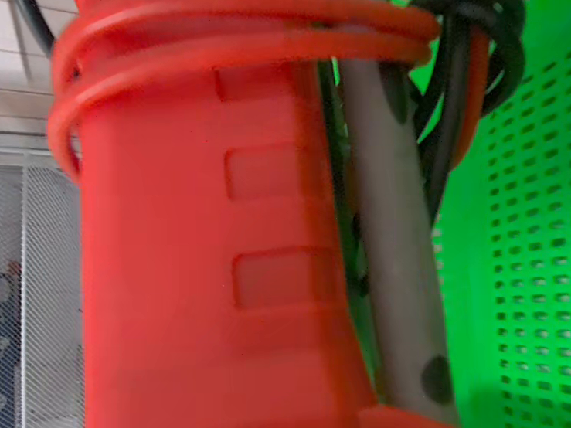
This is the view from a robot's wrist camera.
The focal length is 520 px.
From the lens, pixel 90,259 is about 6.5 cm away.
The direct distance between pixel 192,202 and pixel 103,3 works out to 2.5 cm.
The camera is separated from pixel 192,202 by 6.3 cm.
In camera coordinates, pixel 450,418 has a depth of 6.4 cm.
